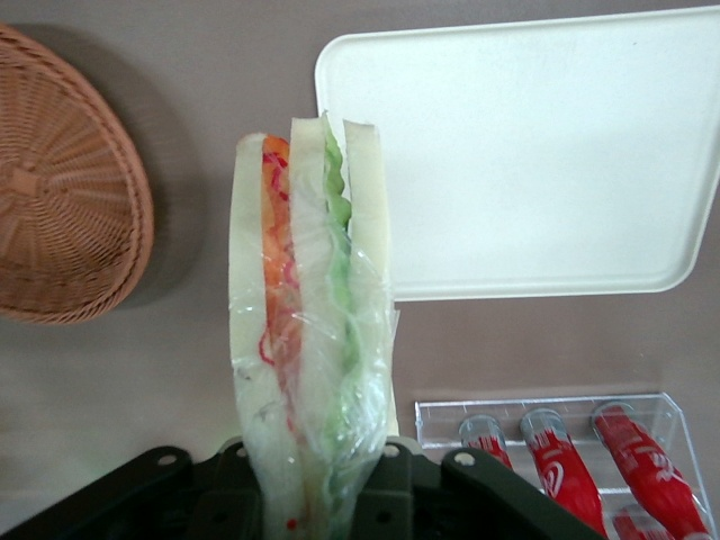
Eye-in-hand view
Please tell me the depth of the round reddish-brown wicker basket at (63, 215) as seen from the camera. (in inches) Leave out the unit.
18.4
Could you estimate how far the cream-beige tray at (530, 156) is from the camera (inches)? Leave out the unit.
16.6
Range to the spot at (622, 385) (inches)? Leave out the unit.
21.1
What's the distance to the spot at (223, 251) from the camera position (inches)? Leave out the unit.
19.1
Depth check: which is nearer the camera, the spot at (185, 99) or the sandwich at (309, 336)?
sandwich at (309, 336)
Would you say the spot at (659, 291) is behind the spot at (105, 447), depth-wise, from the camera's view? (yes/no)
No.
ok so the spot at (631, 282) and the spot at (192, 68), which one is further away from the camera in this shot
spot at (631, 282)
